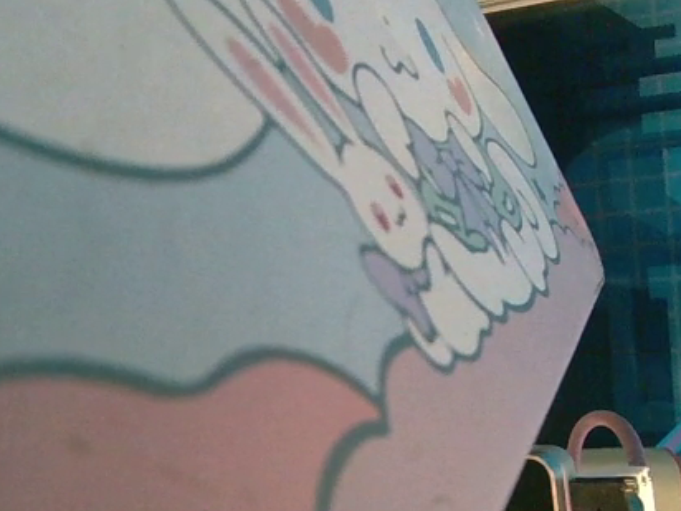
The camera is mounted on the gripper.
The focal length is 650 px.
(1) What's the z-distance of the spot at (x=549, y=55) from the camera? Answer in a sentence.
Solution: It's roughly 76.5cm from the lens.
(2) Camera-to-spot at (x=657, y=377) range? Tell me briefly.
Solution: Close to 64.6cm.
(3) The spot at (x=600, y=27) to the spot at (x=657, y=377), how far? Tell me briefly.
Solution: About 39.9cm, straight-line.
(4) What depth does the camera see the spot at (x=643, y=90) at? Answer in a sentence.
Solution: I'd estimate 71.9cm.
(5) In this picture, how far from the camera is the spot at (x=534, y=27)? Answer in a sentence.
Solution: The spot at (x=534, y=27) sits about 77.8cm away.
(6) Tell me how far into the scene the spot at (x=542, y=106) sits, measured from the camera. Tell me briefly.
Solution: 75.4cm from the camera.
